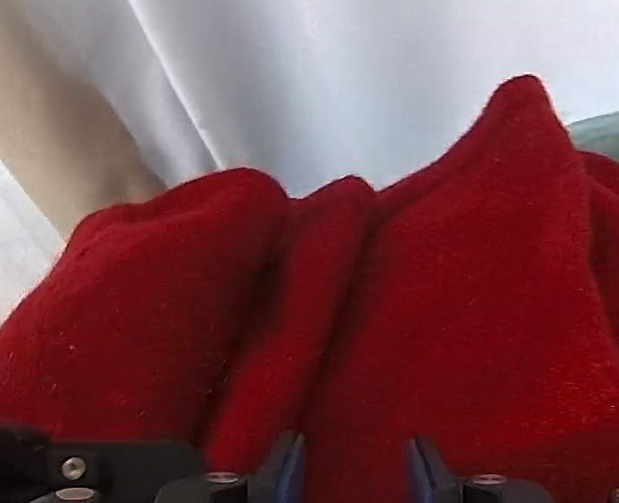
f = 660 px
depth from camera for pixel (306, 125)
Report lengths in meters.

Looks like 0.418m.

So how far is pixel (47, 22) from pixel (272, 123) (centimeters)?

Estimated: 16.3cm.

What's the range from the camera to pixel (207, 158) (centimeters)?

Around 44.5cm.

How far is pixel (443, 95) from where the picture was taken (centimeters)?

38.6cm, roughly.

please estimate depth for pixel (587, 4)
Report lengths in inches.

Around 12.9in.

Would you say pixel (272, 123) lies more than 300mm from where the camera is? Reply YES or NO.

YES

